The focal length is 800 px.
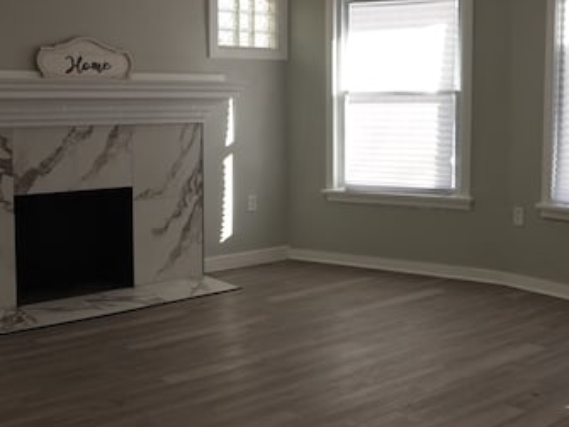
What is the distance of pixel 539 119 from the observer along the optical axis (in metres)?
5.03

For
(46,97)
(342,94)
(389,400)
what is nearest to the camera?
(389,400)

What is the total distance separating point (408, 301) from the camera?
5054mm

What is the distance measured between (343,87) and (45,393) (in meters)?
3.20

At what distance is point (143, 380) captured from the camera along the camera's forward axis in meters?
3.87

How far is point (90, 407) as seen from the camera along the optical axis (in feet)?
11.7

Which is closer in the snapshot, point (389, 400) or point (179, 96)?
point (389, 400)

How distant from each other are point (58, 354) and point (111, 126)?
1610 millimetres

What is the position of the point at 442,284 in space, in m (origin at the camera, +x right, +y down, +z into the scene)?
(1.09, 0.49, 5.45)

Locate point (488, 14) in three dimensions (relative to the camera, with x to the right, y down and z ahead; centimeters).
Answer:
(138, -135, 521)

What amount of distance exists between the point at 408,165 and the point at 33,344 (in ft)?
9.08

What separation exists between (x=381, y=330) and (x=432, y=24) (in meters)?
2.29

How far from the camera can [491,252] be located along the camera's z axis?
545 cm

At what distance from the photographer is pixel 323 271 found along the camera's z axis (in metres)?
5.95

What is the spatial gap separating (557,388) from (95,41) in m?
3.54

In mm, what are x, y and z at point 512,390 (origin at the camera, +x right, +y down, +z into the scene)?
(1018, 791, 3534)

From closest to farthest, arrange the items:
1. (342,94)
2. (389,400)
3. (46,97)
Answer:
(389,400)
(46,97)
(342,94)

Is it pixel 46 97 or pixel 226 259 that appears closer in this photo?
pixel 46 97

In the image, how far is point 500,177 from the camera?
5.33m

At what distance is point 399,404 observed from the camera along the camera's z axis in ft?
11.3

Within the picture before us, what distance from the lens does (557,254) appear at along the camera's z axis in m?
5.04

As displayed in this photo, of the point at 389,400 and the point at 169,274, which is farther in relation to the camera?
the point at 169,274

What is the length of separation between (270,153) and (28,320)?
222cm
